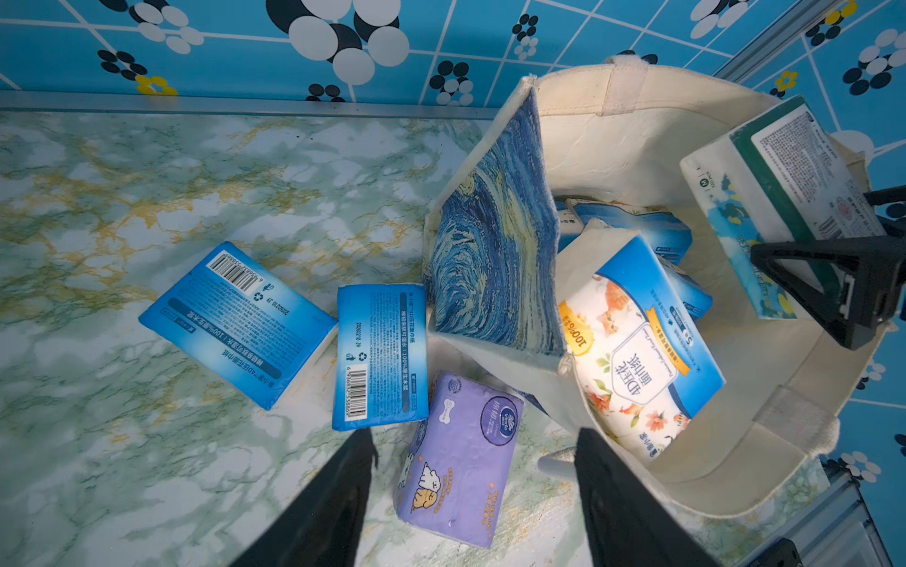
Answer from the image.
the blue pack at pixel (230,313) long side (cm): 13.0
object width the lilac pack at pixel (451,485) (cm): 10.6
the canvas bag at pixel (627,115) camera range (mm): 247
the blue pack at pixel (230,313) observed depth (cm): 28.6
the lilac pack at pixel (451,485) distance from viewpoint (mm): 317
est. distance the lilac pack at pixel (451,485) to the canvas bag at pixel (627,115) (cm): 35.2
